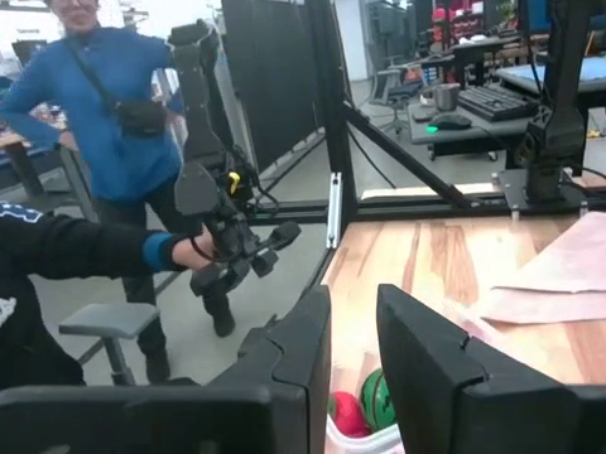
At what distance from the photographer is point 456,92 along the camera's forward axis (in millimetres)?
1411

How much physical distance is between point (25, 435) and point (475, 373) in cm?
5.5

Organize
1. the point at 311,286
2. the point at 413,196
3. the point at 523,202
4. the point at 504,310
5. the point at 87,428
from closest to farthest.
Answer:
the point at 87,428 < the point at 504,310 < the point at 311,286 < the point at 523,202 < the point at 413,196

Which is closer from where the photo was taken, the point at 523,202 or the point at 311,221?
the point at 523,202

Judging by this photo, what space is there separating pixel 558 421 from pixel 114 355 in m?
1.177

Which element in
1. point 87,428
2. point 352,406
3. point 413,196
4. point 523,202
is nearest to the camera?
point 87,428

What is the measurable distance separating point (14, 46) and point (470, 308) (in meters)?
5.153

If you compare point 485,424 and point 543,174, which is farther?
point 543,174

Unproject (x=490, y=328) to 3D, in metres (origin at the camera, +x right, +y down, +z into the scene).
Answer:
(0.172, 0.093, 0.369)

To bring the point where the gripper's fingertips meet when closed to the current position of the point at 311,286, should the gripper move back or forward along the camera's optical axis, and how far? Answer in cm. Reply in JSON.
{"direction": "forward", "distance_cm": 55.3}

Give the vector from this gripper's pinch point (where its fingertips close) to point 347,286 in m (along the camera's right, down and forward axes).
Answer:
(0.057, 0.074, 0.527)

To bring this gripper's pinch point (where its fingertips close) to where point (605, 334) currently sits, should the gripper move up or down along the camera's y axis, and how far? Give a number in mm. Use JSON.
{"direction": "down", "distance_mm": 100}

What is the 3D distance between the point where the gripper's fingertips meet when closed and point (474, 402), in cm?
5.6

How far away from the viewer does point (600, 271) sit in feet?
1.746

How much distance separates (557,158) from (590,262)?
0.216m

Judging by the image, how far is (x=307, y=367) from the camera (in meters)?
0.063

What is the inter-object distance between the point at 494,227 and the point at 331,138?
33.9 centimetres

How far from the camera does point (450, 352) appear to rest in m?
0.067

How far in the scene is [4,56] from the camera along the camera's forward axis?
13.564 feet

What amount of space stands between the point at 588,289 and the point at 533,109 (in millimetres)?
812

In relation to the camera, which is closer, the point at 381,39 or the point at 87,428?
the point at 87,428

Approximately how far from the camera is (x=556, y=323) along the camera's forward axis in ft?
1.549

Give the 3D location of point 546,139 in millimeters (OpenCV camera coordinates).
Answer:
(393, -142, 649)

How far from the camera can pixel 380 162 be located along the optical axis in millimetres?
914

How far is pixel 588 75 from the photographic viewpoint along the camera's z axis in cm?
109.2

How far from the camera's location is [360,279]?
64.9 centimetres

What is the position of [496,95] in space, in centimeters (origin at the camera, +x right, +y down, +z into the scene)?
(64.2, -43.7, 133.5)
